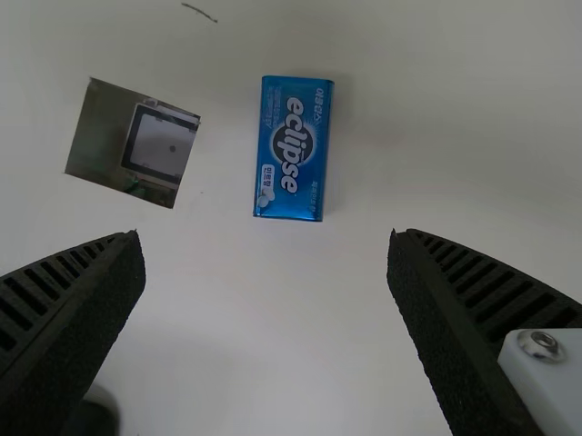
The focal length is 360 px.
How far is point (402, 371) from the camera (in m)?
0.232
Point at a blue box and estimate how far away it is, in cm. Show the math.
Pixel: (296, 104)
Edges: (287, 218), (298, 78)
Size in pixels = √((298 - 287)² + (218 - 78)²) = 140 px
True size ≈ 7.4 cm
Depth = focal length · true size / size in pixels = 360 · 7.4 / 140 = 19.0 cm
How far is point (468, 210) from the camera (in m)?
0.220
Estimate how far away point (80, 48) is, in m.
0.212
